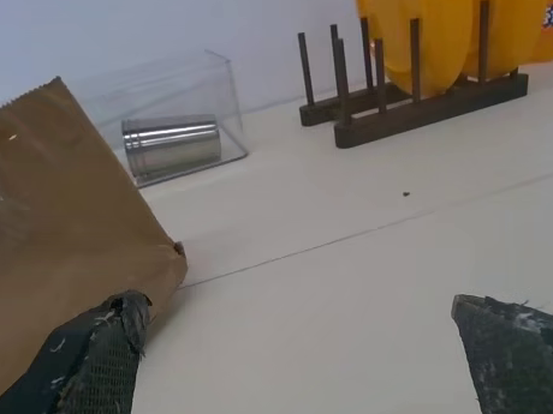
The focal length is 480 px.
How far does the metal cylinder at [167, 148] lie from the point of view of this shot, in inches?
18.2 in
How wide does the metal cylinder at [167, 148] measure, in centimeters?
5.6 cm
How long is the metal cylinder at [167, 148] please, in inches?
3.5 in
